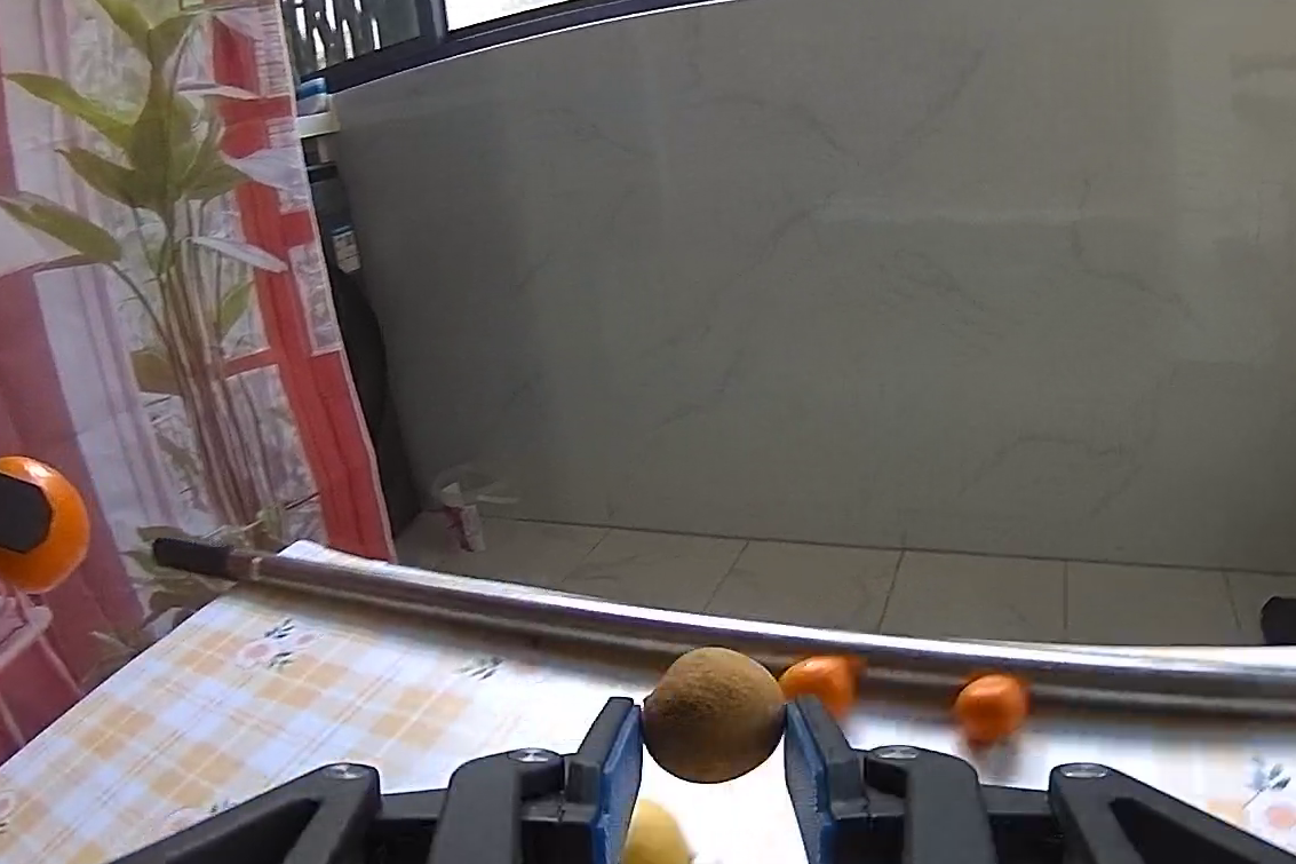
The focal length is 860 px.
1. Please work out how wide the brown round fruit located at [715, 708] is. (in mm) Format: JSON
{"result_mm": 21}
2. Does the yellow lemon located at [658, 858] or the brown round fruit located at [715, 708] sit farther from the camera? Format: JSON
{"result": "yellow lemon"}
